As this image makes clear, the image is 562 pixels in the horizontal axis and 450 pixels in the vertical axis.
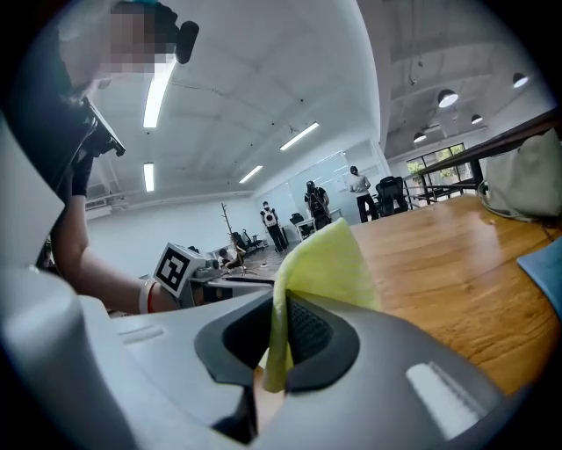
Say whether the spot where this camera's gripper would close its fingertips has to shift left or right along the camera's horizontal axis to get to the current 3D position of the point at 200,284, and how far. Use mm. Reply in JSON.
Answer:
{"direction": "left", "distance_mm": 117}

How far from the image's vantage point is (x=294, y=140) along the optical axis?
122.75 inches

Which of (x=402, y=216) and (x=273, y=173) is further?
(x=273, y=173)

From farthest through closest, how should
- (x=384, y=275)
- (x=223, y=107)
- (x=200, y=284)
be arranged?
1. (x=223, y=107)
2. (x=384, y=275)
3. (x=200, y=284)

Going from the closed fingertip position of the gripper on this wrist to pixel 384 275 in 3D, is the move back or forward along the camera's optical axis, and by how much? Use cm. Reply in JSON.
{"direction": "forward", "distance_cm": 13.5}

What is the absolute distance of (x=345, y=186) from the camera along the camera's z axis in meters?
3.68

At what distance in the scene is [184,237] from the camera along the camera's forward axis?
157.35 inches

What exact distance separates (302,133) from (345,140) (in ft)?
4.86

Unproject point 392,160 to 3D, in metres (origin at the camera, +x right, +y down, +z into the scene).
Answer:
(4.945, -2.828, 4.490)

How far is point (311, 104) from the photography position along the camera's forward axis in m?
2.80

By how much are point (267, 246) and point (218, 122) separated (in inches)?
193.86

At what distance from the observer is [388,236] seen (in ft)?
1.39

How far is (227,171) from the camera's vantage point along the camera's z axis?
5.15 m

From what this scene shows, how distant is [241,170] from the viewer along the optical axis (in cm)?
531.3

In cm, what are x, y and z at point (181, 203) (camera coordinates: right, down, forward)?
(-363.3, -75.8, 413.0)

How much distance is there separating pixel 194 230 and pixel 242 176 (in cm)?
320.1

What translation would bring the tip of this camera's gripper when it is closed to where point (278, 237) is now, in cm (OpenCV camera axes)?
(-6.8, 37.9, 410.0)

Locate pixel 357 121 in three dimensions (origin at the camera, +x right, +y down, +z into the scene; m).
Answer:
(2.210, -2.958, 2.936)

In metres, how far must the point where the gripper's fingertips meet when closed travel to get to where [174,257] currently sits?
0.17

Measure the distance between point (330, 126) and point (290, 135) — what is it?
134.0 cm

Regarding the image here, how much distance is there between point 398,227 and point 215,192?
5458 millimetres

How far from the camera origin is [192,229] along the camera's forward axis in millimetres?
4246

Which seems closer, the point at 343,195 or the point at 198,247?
the point at 343,195

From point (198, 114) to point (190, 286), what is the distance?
11.952ft

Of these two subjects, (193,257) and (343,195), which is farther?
(343,195)

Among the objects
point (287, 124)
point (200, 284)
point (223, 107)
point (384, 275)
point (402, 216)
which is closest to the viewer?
point (200, 284)

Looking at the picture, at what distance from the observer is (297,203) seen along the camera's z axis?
4.83m
